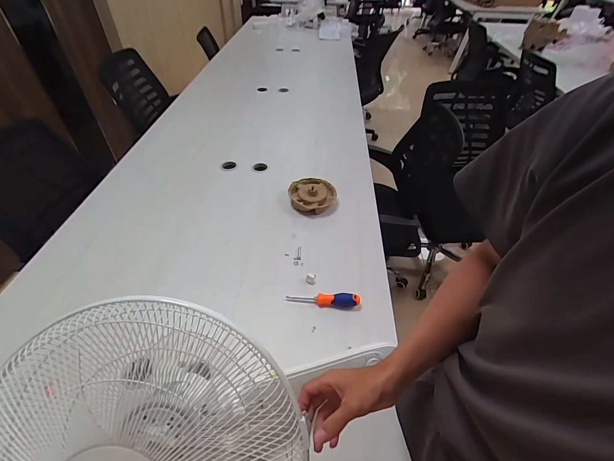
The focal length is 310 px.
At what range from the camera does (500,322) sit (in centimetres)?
32.5

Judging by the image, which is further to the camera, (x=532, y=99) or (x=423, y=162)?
(x=532, y=99)

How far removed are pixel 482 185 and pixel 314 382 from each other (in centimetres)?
35.2

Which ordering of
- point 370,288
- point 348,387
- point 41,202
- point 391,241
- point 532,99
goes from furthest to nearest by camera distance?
point 532,99 → point 391,241 → point 41,202 → point 370,288 → point 348,387

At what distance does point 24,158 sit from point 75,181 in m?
0.151

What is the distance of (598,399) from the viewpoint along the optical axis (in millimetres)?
212

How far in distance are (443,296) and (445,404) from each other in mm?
139

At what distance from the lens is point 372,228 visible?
1.068 m

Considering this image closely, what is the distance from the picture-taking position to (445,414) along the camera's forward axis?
39.4 cm

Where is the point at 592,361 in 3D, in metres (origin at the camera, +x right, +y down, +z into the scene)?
(0.201, 0.092, 0.220)

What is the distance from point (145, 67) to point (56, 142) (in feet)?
2.243

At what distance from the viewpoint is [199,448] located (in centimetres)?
39.7

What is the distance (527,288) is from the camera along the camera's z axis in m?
0.288

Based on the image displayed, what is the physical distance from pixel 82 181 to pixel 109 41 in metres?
1.404

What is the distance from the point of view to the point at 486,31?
227.5 cm

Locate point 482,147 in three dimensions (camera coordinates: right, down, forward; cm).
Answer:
(82.1, -38.8, 146.1)

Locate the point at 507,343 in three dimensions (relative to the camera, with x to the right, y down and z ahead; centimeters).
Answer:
(19.6, 11.0, 30.6)

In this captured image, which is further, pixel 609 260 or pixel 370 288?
pixel 370 288

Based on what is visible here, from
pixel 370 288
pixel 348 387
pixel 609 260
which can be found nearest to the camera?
pixel 609 260

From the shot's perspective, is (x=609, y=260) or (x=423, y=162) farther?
(x=423, y=162)

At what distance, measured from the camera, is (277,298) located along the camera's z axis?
0.792m

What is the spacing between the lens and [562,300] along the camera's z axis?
0.250m

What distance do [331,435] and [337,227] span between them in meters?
0.691
